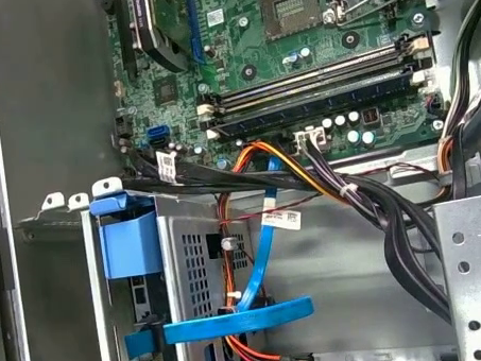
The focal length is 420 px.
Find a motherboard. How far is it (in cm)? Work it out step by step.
Pixel: (227, 63)
Opposite edges: (115, 73), (432, 73)
Apparent size = 432 − 115 = 317 px
True size ≈ 25.0 cm
Distance = focal length × true size / apparent size = 420 × 25.0 / 317 = 33.1 cm
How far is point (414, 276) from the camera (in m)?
0.185
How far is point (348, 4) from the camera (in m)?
0.287
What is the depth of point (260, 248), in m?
0.267
